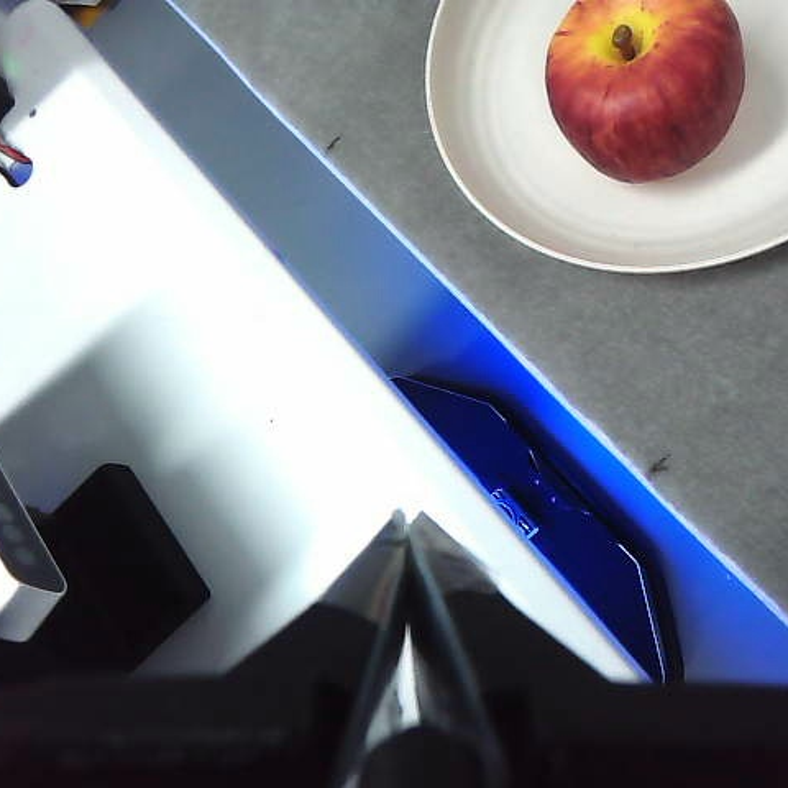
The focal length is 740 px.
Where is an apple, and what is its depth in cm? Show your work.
Position in the image: (644, 73)
Opposite edges: (547, 91), (742, 91)
Apparent size = 742 − 547 = 195 px
Real size ≈ 6.8 cm
Depth = focal length × real size / apparent size = 740 × 6.8 / 195 = 25.8 cm
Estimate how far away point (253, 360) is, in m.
0.36
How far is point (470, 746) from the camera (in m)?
0.08
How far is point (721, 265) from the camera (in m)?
0.30
